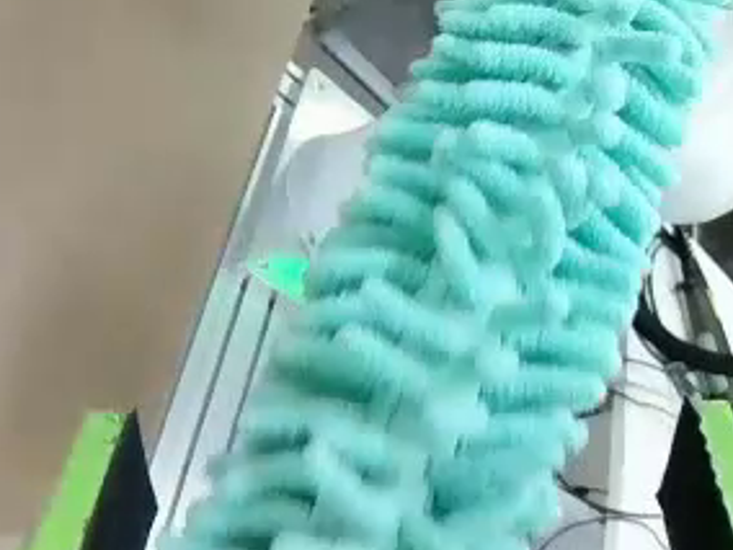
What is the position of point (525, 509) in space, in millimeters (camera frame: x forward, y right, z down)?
(194, 34, 50)

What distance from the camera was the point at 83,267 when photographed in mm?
480

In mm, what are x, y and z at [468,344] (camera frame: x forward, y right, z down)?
(188, 20, 14)

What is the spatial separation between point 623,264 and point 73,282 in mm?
333

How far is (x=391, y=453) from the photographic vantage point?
179 mm

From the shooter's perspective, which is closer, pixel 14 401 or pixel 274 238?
pixel 14 401

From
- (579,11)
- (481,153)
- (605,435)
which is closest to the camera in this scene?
(481,153)

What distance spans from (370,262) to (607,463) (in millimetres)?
756

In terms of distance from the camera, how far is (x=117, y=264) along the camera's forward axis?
1.628ft

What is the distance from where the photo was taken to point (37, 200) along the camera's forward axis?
0.471 meters

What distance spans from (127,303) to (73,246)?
0.141 feet

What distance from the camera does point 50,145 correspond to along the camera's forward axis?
484mm

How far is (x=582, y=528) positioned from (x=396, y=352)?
0.751 m

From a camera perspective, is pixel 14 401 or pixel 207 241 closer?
pixel 14 401

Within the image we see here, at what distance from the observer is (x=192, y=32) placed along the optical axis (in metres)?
0.586

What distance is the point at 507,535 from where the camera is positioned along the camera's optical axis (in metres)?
0.191

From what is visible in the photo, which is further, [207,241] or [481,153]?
[207,241]

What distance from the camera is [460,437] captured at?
0.607 feet

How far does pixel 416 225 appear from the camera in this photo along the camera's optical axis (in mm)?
202

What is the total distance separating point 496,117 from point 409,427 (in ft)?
0.247

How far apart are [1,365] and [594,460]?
0.633 metres

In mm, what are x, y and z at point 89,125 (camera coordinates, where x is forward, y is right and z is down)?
(507, -157, -82)

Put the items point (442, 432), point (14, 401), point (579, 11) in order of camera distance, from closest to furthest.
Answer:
point (442, 432)
point (579, 11)
point (14, 401)
